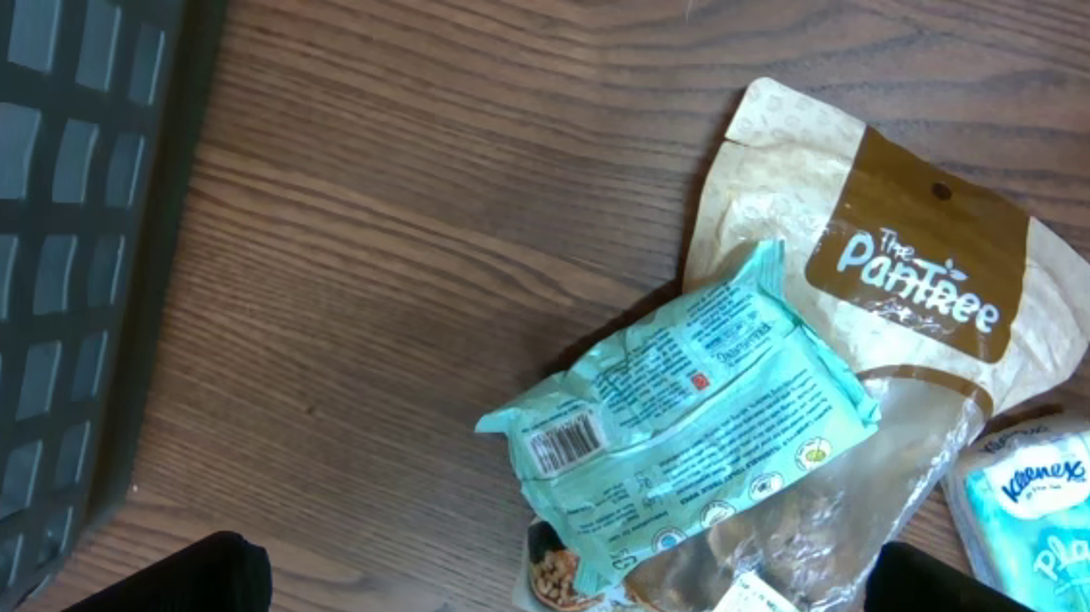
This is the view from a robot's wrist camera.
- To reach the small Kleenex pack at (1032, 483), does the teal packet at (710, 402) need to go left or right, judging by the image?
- right
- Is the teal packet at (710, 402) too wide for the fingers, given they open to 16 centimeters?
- no
